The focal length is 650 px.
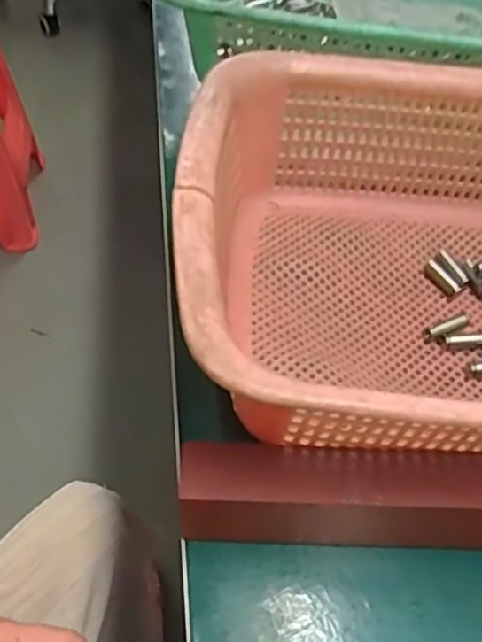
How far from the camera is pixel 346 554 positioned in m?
0.259

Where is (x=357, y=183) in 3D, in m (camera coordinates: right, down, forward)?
(0.066, -0.075, 0.393)

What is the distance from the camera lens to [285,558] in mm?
257

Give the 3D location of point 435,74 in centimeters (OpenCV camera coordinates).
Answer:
(9.8, -12.0, 35.9)

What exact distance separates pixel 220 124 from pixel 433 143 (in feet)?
0.425

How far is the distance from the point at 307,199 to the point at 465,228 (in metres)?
0.093

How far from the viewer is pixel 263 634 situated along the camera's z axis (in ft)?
0.768

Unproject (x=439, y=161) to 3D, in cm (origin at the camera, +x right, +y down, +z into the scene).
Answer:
(10.9, -8.4, 38.4)

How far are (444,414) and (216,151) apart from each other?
160 mm

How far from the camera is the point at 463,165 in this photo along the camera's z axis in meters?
0.385

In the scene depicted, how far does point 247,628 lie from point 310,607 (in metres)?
0.026

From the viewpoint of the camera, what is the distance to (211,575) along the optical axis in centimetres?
25.1

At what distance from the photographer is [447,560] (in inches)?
10.25

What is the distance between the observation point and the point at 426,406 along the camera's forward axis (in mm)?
211

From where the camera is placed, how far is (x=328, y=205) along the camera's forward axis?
391 mm

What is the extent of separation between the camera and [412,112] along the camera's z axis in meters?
0.369
